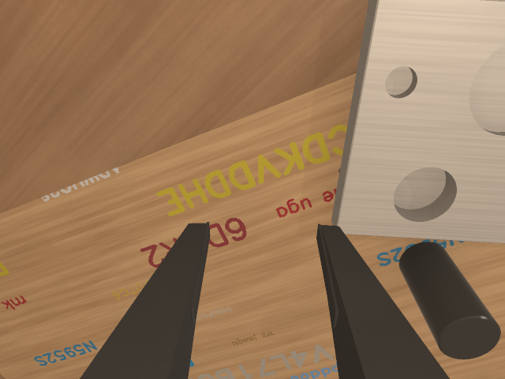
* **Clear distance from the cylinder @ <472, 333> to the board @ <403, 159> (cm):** 0.9 cm
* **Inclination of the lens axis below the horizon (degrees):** 63 deg
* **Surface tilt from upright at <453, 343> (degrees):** 90 deg
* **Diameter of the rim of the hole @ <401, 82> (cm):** 1.2 cm
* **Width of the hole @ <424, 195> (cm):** 2.6 cm
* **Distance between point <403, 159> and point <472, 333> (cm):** 7.1 cm
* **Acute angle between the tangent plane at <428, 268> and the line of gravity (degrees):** 0 deg
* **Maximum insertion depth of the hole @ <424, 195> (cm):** 1.1 cm
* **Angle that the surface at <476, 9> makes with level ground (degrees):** 0 deg
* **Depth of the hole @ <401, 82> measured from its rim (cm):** 0.5 cm
